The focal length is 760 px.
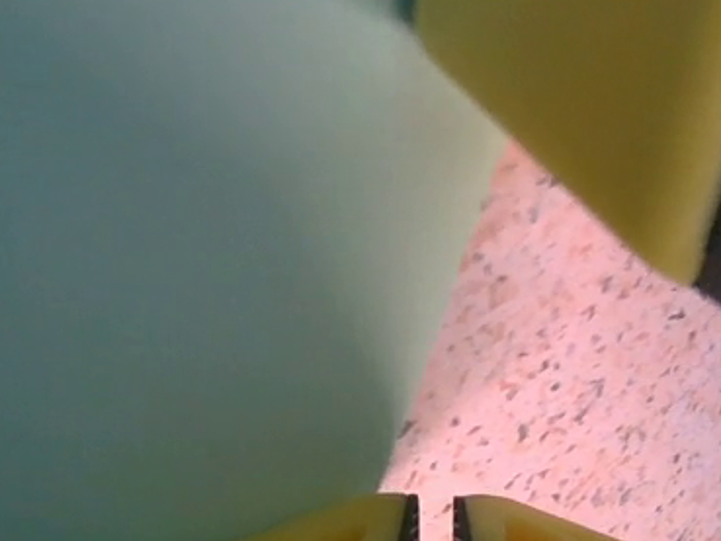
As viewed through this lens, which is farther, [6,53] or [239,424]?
[239,424]

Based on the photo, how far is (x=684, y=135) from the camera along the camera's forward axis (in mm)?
54

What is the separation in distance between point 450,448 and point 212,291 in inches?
1.87

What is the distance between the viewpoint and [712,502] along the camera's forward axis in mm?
177

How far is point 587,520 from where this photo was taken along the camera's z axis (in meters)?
0.140

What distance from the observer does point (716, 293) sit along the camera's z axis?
5.8cm

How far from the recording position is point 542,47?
0.208 ft

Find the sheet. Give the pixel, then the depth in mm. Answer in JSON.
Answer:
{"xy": [96, 176], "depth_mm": 67}

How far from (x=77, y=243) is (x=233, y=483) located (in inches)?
1.34

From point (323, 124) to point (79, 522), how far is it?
1.81 inches

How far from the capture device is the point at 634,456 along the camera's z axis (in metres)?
0.144

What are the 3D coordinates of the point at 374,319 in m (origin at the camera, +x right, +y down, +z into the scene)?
(0.002, 0.006, 0.091)

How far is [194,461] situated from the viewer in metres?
0.083

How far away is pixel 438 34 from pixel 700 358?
0.104 meters

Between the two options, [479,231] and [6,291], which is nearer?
[6,291]

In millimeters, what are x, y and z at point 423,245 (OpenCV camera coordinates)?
(8, -3, 92)

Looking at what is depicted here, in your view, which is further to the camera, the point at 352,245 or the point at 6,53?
the point at 352,245

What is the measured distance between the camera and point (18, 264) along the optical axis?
2.57 inches
